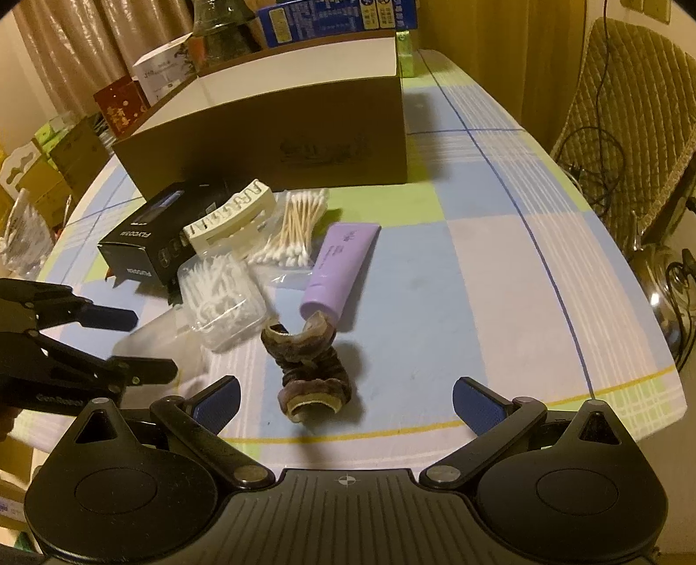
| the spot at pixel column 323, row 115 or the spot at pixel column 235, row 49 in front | spot at pixel column 323, row 115 |
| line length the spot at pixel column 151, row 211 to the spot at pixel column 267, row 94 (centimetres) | 15.8 |
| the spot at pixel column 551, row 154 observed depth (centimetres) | 79.9 |
